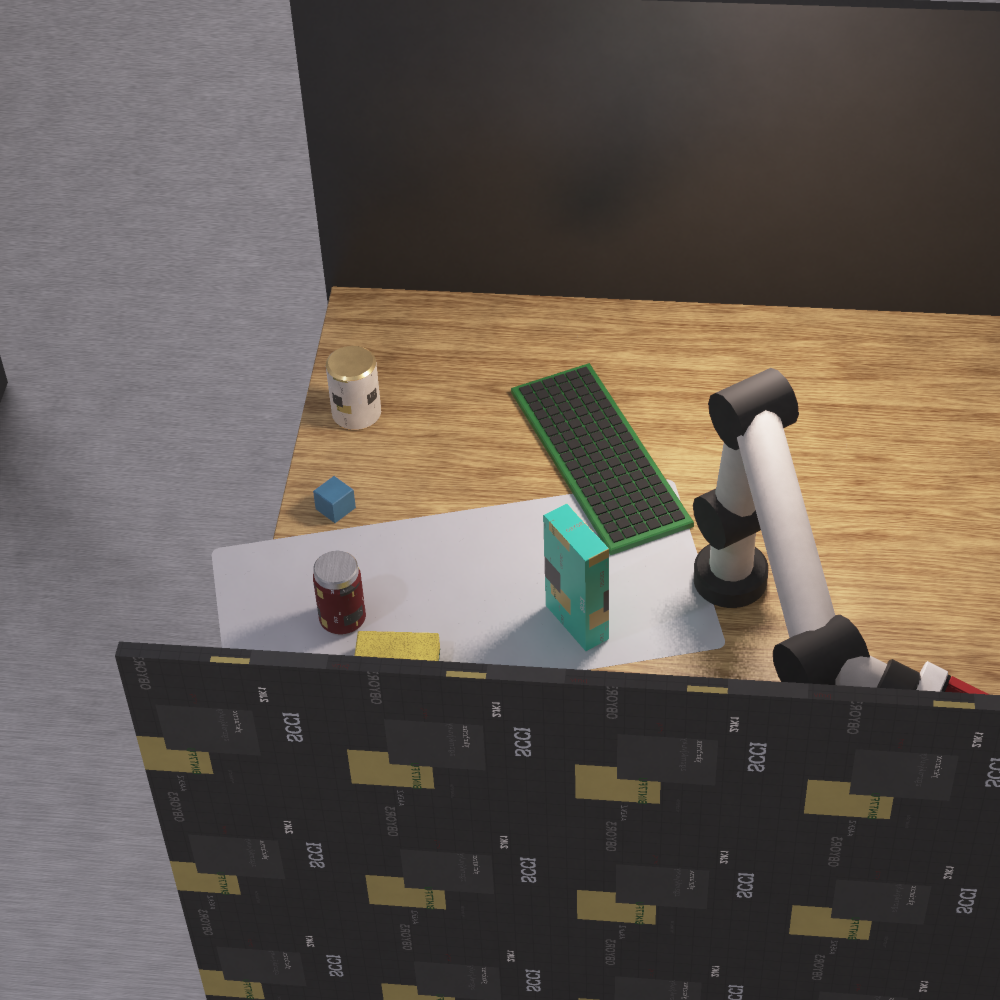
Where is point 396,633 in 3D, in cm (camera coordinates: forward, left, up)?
(288.4, 13.9, -18.0)

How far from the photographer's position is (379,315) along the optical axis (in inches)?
132.43

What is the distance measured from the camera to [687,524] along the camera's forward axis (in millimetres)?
3028

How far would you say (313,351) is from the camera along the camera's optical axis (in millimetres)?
4199

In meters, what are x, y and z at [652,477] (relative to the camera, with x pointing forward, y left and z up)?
(3.084, -0.220, 0.032)

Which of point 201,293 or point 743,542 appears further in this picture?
point 201,293

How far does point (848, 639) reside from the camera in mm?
2477

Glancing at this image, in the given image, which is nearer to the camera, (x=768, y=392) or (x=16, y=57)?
(x=768, y=392)

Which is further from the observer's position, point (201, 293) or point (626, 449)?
point (201, 293)

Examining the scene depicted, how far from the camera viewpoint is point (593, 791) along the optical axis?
2389mm

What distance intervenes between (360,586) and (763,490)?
1.952 ft

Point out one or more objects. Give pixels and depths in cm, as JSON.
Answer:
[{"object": "keyboard", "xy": [601, 459], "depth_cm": 311.2}, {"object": "can", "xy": [353, 387], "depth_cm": 312.4}]

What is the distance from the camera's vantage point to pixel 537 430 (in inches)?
124.52

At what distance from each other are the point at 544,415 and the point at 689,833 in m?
0.913

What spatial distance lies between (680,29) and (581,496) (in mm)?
670

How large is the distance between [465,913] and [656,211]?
1.162 m

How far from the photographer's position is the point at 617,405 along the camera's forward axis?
3193 mm

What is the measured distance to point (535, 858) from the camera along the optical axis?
2501 mm
